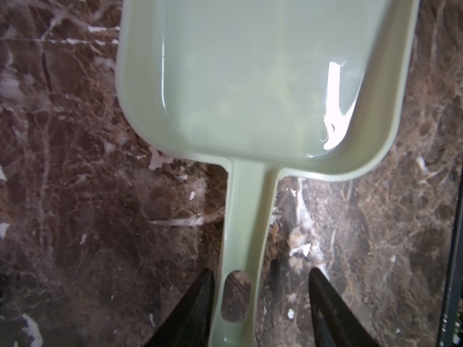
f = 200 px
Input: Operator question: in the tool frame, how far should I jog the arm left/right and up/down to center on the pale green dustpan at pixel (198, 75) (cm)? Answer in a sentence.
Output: Move the gripper 3.0 cm left and 8.2 cm up.
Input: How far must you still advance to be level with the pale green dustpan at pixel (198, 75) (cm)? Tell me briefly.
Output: About 4.9 cm along the axis.
